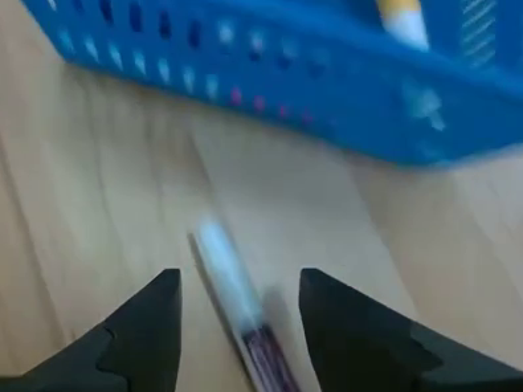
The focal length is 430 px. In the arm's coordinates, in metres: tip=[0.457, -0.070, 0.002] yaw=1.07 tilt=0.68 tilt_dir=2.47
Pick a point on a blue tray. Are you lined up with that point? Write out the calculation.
Blue tray: at (331, 74)
Going straight down, the gripper lands at: (232, 288)
Gap right in the picture ~ 0.016 m
Gap up in the picture ~ 0.044 m
Picture right, in the arm's axes = (cos(yaw), sin(yaw)) = (cos(1.07), sin(1.07)) = (0.480, 0.877)
Picture up, in the arm's axes = (-sin(yaw), cos(yaw)) = (-0.877, 0.480)
Move = gap right * picture right + gap up * picture up = 0.016 * (0.480, 0.877) + 0.044 * (-0.877, 0.480) = (-0.031, 0.035) m
New position = tip + move = (0.457, -0.070) + (-0.031, 0.035) = (0.426, -0.035) m
Distance to move = sqrt((-0.031)**2 + 0.035**2) = 0.047 m
Lined up (within 0.02 m)? 0.047 >= 0.02, so no
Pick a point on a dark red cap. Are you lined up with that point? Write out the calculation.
Dark red cap: at (274, 371)
Going straight down, the gripper lands at: (232, 288)
Gap right in the picture ~ 0.011 m
Gap up in the picture ~ -0.022 m
Picture right, in the arm's axes = (cos(yaw), sin(yaw)) = (cos(1.07), sin(1.07)) = (0.480, 0.877)
Picture up, in the arm's axes = (-sin(yaw), cos(yaw)) = (-0.877, 0.480)
Move = gap right * picture right + gap up * picture up = 0.011 * (0.480, 0.877) + (-0.022) * (-0.877, 0.480) = (0.025, -0.001) m
New position = tip + move = (0.457, -0.070) + (0.025, -0.001) = (0.482, -0.071) m
Distance to move = sqrt(0.025**2 + (-0.001)**2) = 0.025 m
Lined up (within 0.02 m)? 0.025 >= 0.02, so no
